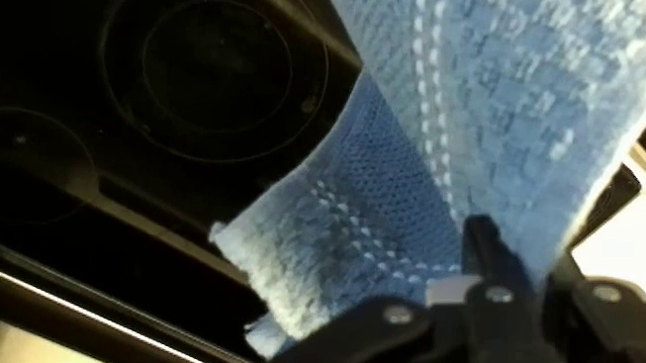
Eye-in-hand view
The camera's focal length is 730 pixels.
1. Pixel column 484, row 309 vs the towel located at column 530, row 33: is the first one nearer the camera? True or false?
True.
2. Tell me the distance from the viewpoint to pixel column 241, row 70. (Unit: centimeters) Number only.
78.1
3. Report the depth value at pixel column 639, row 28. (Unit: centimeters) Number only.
13.9
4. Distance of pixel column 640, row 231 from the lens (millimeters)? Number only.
915
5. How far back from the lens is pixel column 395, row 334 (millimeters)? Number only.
116
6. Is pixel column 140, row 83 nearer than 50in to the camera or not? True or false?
True.
